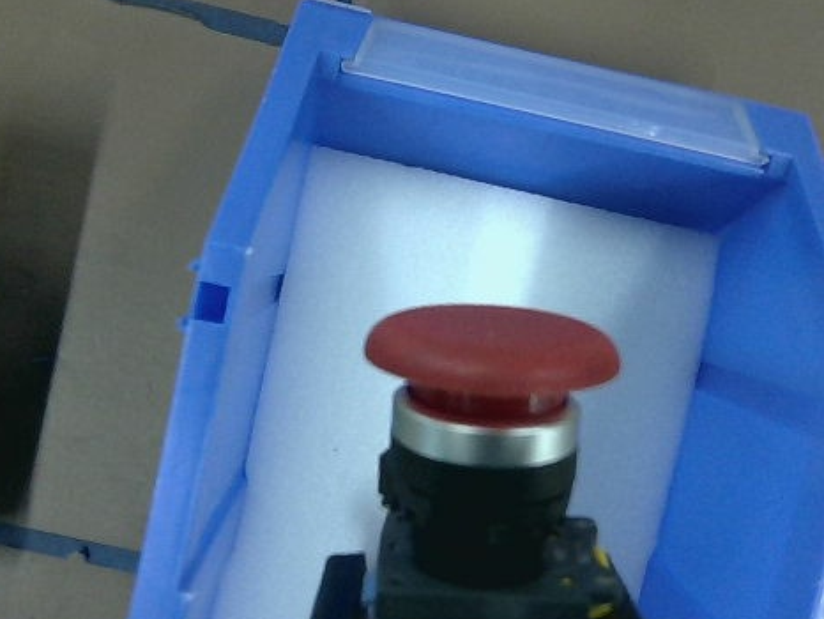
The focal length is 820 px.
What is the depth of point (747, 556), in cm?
28.1
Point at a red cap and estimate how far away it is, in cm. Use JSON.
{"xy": [497, 366], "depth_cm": 12.9}
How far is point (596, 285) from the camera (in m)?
0.34
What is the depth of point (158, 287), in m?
0.36
